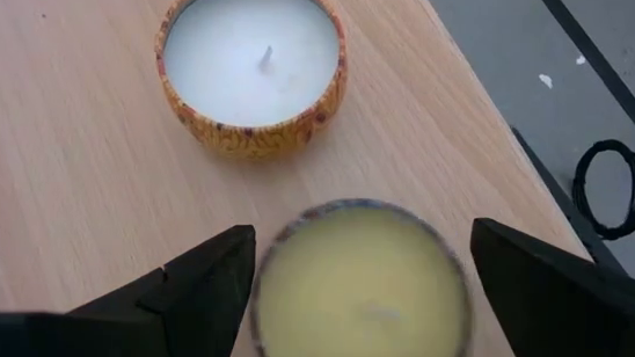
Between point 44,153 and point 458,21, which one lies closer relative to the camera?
point 44,153

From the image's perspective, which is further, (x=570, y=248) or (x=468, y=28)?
(x=468, y=28)

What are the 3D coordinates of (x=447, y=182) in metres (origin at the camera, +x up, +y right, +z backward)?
(-0.002, 0.053, -0.150)

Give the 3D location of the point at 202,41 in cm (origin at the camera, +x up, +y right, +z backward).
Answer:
(4.3, -3.6, -11.7)

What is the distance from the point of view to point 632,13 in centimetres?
142.9

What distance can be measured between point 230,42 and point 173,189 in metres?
0.059

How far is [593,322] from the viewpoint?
0.062 metres

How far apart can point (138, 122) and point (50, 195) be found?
40mm

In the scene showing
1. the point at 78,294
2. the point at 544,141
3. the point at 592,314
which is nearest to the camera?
the point at 592,314

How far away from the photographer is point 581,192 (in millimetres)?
1172

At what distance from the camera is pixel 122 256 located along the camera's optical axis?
0.135 metres

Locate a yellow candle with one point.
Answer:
[359,290]

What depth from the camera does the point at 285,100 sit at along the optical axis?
0.114m

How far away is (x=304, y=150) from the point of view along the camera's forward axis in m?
0.149

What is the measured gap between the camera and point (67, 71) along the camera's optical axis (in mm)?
150

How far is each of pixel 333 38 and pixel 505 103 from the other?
1.363 meters

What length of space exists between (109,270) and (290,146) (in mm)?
78

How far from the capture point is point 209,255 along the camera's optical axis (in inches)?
3.18
